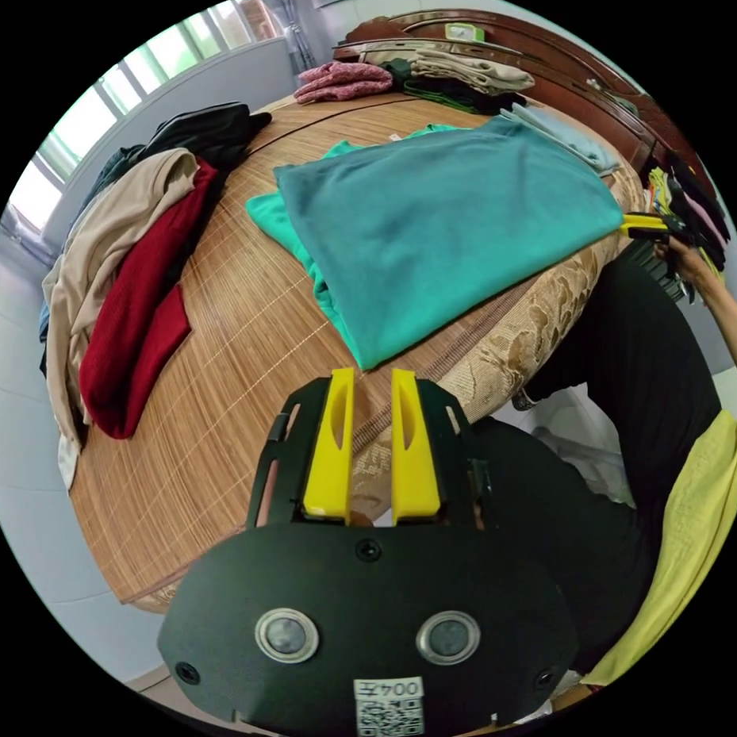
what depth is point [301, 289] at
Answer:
0.24 meters
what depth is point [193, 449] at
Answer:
0.21 meters
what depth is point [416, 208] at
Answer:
0.21 meters
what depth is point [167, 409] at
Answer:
0.23 meters
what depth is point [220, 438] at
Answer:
0.21 meters
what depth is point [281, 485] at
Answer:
0.06 meters
